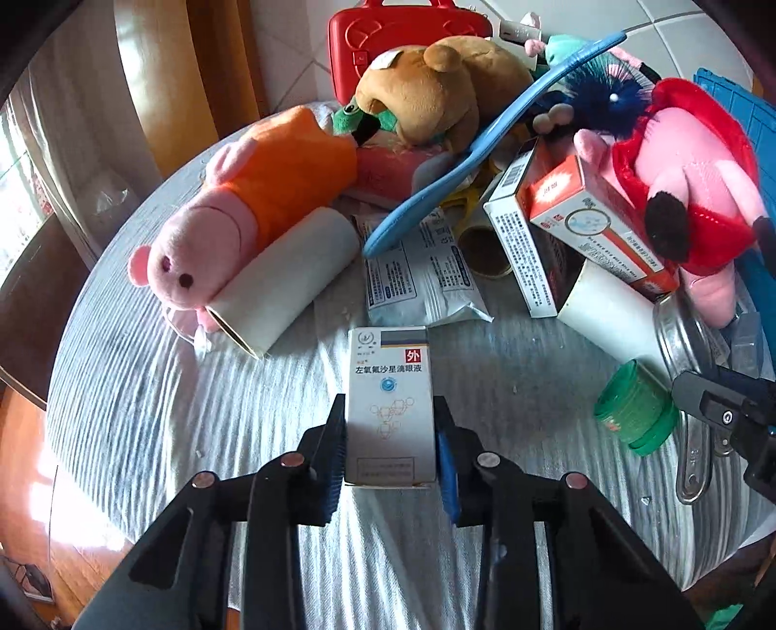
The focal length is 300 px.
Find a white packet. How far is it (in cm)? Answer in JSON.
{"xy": [421, 283], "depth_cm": 17.7}
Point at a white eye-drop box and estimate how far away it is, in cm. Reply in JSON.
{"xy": [389, 412], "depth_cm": 10.3}
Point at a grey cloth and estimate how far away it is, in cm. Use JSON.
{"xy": [141, 414], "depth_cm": 14.9}
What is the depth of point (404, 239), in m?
0.192
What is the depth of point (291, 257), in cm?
16.8
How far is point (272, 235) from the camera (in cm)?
18.2
